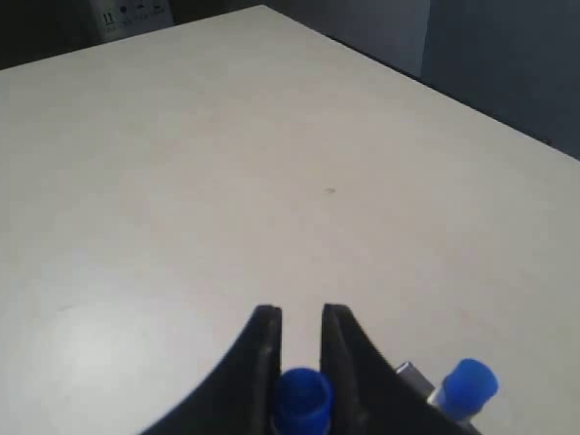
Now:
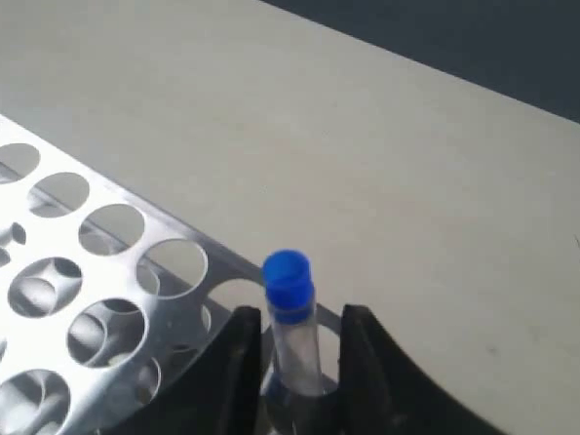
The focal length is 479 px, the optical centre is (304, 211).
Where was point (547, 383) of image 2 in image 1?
out of view
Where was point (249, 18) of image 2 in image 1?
out of view
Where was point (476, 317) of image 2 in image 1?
out of view
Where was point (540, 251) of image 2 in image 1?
out of view
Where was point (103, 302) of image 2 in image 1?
out of view
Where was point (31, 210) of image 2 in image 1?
out of view
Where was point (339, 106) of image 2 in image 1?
out of view
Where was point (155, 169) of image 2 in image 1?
out of view
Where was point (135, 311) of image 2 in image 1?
out of view
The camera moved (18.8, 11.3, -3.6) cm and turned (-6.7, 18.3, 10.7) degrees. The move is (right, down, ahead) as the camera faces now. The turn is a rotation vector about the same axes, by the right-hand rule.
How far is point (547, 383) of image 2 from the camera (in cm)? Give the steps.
Match in image 1: out of view, so can't triangulate
Depth: about 22.7 cm
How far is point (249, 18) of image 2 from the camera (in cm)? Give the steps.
Match in image 1: out of view, so can't triangulate
Depth: about 44.3 cm
